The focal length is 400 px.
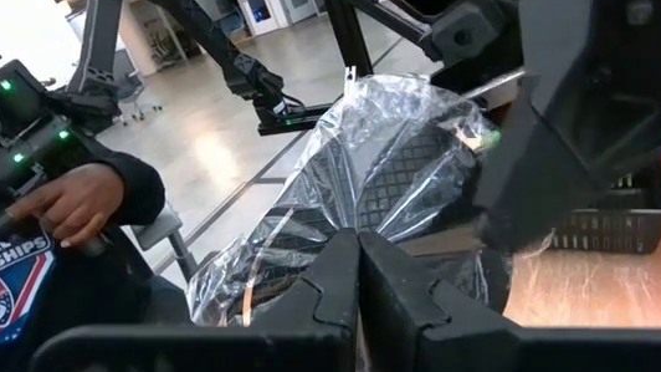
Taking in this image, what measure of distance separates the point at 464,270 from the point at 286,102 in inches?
31.30

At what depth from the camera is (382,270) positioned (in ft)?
0.262

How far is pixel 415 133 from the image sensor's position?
12.1 centimetres

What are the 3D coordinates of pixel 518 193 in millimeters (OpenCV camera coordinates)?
(45, 2, 97)

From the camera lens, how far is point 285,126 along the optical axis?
0.846m

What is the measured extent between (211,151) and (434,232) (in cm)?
360.4

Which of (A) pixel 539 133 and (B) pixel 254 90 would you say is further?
(B) pixel 254 90

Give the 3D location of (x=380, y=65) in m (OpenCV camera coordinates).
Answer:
(0.438, -1.061, 3.532)

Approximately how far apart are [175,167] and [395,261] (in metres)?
3.673

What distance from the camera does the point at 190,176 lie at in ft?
10.492

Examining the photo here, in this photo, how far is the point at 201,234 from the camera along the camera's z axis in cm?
235.9

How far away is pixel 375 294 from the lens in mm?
84

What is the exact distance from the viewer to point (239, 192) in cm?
268.7

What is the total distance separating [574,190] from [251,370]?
0.315 ft

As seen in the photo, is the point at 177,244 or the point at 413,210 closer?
the point at 413,210

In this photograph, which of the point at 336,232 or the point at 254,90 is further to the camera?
the point at 254,90

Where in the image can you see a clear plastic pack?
[382,153]

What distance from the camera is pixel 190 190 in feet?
9.620
